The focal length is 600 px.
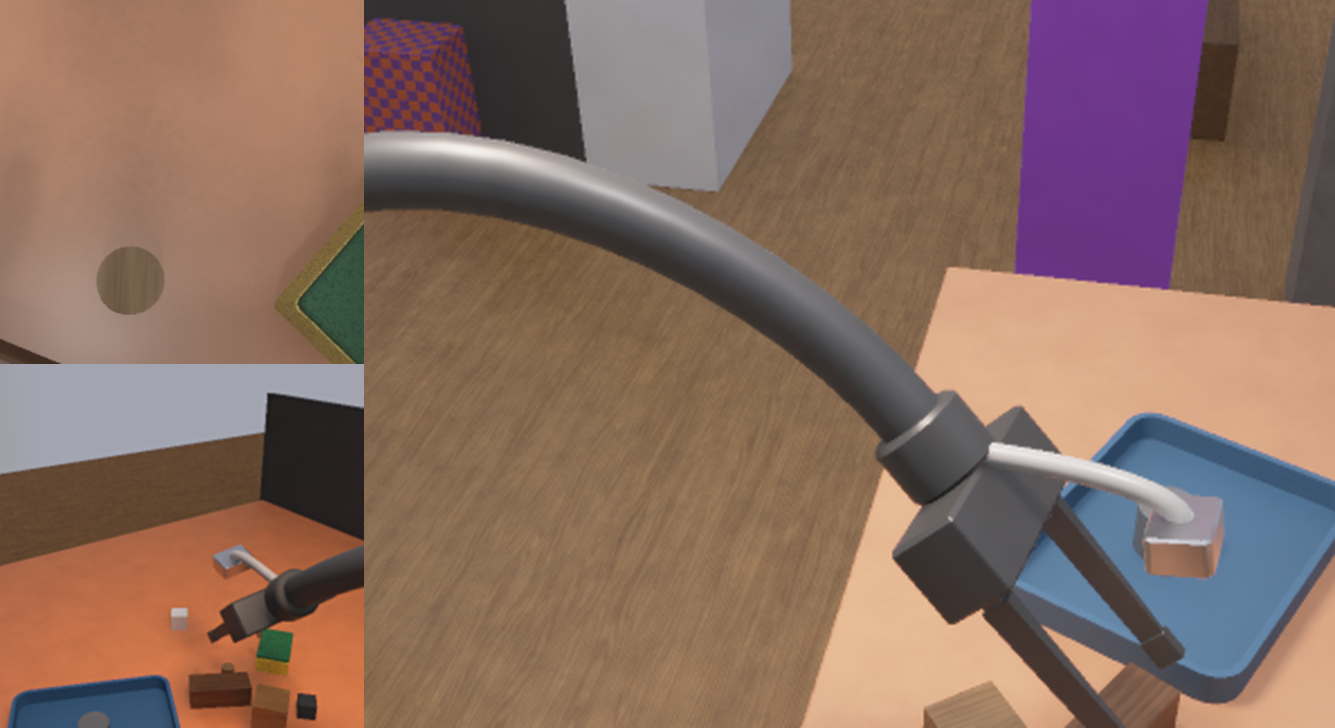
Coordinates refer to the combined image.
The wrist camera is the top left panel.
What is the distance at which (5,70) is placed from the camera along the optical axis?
226mm

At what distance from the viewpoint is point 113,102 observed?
22.9cm

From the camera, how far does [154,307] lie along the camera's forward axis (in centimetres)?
21.4

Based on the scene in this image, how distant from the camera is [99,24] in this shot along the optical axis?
23.5cm

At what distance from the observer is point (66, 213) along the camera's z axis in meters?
0.218
